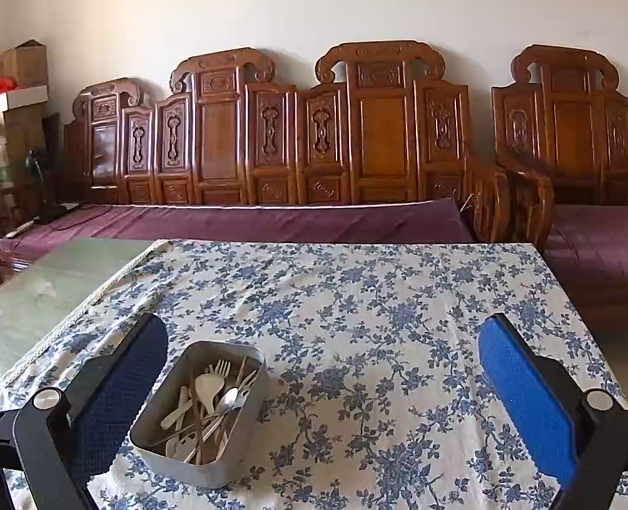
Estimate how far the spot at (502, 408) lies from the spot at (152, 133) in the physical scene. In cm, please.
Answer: 179.8
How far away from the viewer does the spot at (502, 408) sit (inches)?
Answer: 17.3
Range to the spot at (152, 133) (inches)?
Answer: 66.4
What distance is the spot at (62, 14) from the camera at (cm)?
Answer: 156.9
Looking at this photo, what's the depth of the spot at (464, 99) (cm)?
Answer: 134.1
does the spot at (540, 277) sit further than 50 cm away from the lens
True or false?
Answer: True
